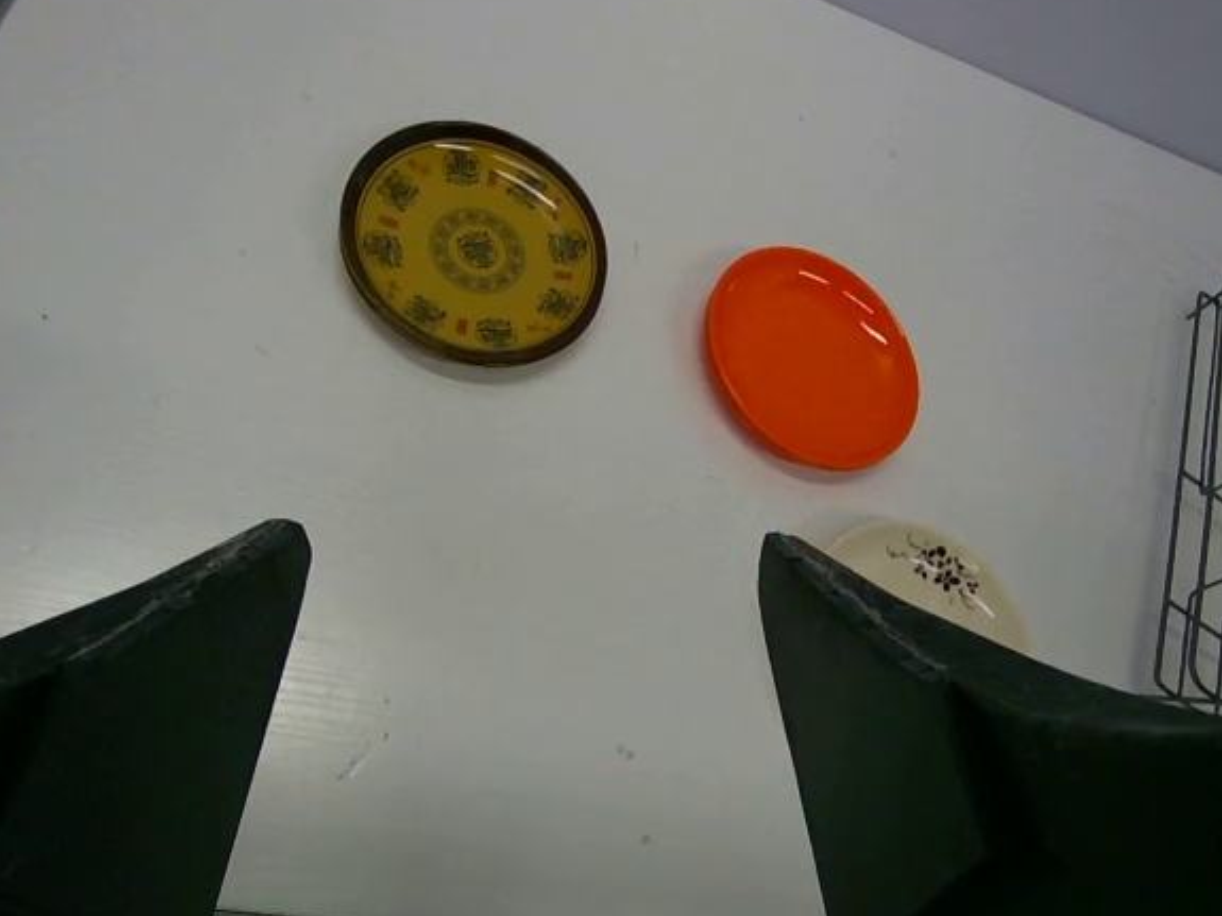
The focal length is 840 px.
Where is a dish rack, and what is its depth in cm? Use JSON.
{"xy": [1201, 604], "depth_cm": 56.7}
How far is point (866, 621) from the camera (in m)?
0.098
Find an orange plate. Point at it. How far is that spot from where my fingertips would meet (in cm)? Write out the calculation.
Where the fingertips would meet: at (527, 545), depth ≈ 14.9 cm
Orange plate: at (808, 349), depth ≈ 52.3 cm
Forward = object depth − fingertip depth = 52.3 − 14.9 = 37.4 cm
Right of the fingertips ≈ 16.1 cm
Down from the fingertips ≈ -8.1 cm
Distance = √(forward² + right² + down²) = √(37.4² + 16.1² + (-8.1)²) = 41.5 cm
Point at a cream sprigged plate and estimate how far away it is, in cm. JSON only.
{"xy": [923, 566], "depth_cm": 49.5}
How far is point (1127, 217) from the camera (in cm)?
71.2
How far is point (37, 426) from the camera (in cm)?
36.6
